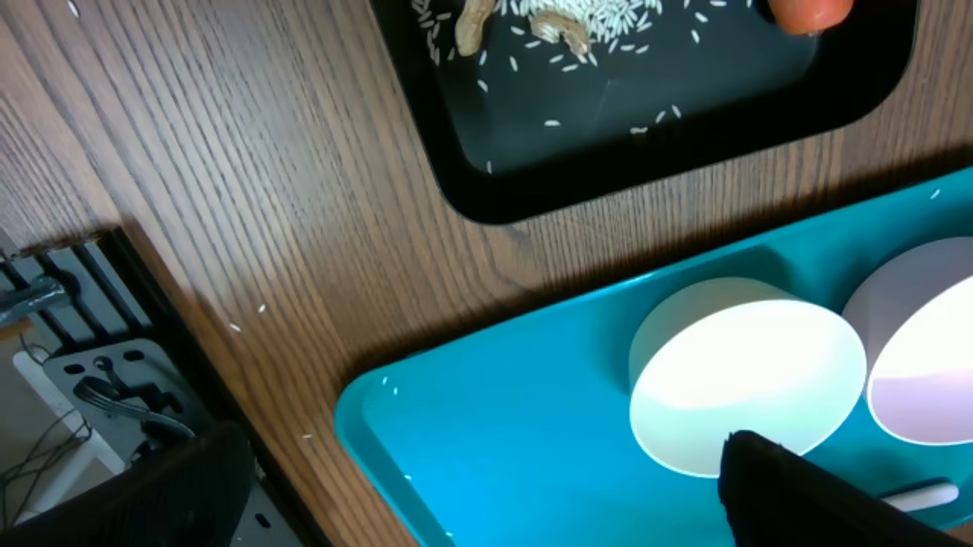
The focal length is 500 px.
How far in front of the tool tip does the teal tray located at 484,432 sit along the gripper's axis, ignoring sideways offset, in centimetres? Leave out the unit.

17.9

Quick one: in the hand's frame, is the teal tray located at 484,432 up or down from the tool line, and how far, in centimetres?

down by 16.7

